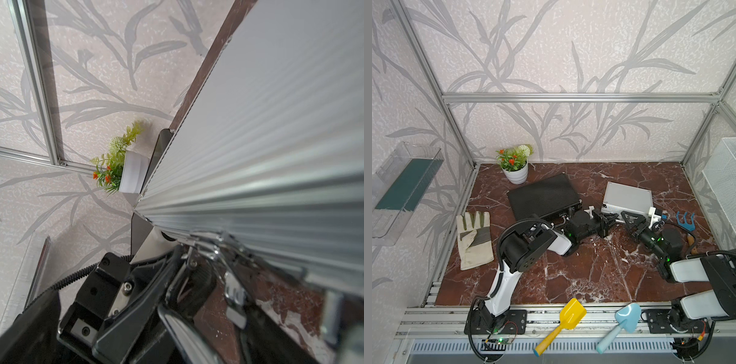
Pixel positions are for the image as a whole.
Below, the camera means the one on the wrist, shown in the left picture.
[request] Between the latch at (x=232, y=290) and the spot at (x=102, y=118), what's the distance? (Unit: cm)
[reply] 65.7 cm
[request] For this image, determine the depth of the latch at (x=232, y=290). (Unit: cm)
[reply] 9.2 cm
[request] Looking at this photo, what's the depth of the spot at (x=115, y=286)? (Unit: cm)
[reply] 16.7 cm
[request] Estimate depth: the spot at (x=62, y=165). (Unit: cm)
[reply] 81.3 cm
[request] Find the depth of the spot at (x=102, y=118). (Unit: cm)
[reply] 63.6 cm
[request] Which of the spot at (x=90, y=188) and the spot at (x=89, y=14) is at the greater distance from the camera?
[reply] the spot at (x=90, y=188)
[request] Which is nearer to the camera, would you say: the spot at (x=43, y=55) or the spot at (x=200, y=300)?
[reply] the spot at (x=200, y=300)
